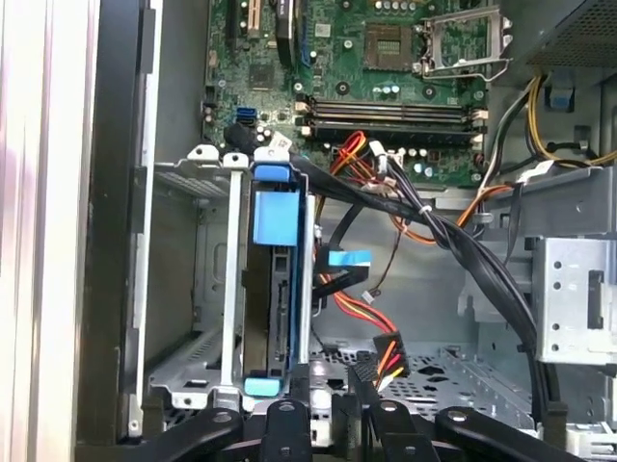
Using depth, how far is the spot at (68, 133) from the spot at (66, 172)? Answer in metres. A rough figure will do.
0.04
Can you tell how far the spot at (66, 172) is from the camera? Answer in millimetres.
353
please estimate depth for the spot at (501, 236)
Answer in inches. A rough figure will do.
11
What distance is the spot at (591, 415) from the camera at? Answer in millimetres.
194
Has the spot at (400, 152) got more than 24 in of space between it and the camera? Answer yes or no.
no
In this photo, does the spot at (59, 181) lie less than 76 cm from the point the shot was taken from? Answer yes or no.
yes
